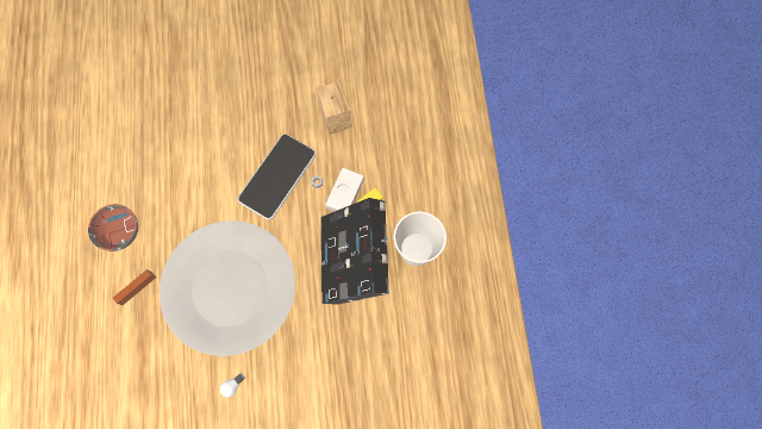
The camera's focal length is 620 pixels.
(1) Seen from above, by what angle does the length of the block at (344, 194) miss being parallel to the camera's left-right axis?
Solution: 67°
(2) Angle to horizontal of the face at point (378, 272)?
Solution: 39°
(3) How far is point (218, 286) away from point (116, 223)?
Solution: 9 inches
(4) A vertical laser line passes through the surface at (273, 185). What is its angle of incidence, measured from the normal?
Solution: 0°
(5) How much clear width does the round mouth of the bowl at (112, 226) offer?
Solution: 3 inches
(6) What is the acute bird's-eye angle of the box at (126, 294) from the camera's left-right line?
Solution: 43°
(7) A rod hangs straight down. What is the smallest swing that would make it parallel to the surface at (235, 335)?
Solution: 69°
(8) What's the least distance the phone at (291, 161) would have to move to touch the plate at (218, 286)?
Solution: 1 inch
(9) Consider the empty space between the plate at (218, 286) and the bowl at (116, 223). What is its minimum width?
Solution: 3 inches
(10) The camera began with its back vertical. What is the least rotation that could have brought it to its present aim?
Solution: 74°
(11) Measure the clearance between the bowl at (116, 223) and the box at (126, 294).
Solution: 2 inches
